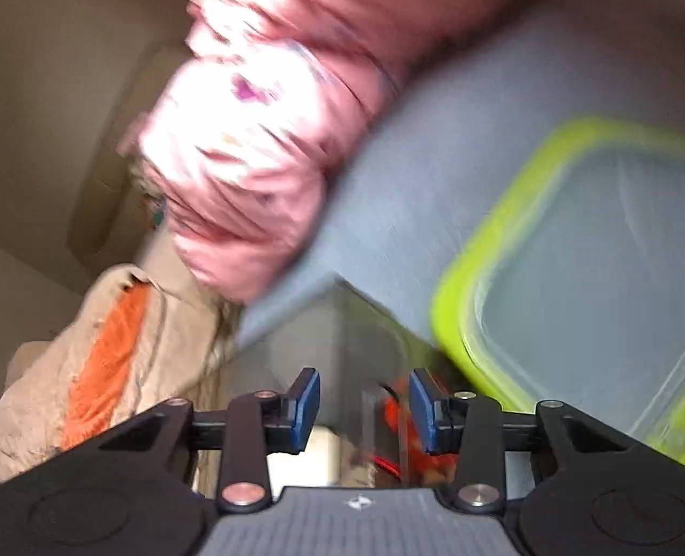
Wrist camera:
I'd like the distance from the camera to the lime-green lid at (644, 297). (Use "N/A" if it's out of view.)
Roughly 18 centimetres.
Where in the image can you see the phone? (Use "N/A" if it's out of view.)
N/A
